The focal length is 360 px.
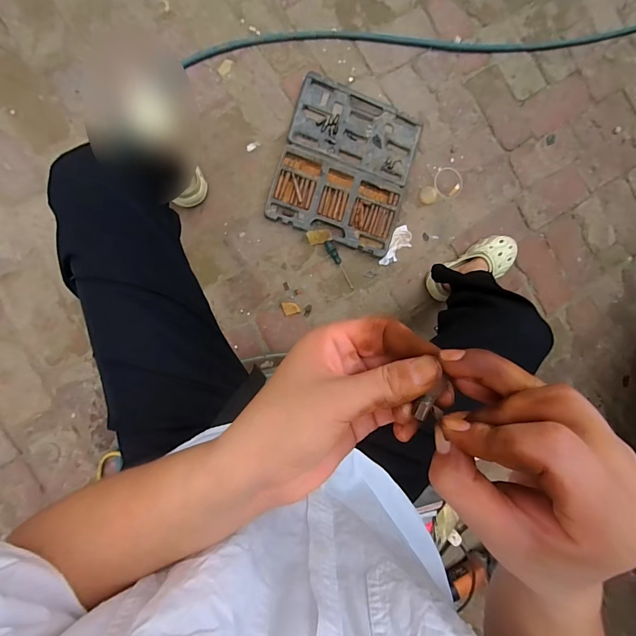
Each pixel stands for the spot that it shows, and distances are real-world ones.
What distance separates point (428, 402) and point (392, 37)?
1123 millimetres

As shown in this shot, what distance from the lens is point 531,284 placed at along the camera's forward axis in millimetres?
1048

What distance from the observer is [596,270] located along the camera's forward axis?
42.57 inches

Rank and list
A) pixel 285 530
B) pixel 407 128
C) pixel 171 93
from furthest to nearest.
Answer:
pixel 407 128 → pixel 171 93 → pixel 285 530

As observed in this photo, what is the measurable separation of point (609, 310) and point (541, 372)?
29.9 centimetres

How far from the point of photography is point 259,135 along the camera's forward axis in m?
0.91

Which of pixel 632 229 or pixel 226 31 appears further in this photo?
pixel 632 229

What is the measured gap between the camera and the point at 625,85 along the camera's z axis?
1.08m

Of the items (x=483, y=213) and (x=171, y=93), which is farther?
(x=483, y=213)

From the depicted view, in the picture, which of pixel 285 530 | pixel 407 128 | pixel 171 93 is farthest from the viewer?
pixel 407 128

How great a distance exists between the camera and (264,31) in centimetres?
90.1

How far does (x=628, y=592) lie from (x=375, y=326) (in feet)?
4.95

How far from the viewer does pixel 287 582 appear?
0.774ft

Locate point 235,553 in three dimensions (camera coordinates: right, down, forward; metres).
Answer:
(-0.050, 0.145, 0.219)

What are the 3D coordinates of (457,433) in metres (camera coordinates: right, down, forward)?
(0.062, 0.052, 0.159)

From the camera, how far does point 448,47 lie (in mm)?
985

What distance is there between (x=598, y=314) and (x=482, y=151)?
610mm

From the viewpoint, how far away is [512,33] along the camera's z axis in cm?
101.5

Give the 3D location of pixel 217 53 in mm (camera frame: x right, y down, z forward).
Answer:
(-251, -659, 886)

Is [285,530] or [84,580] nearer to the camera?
[84,580]

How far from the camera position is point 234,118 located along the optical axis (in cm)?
89.5

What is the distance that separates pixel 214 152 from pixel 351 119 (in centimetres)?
36.2

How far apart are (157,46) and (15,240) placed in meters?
0.57
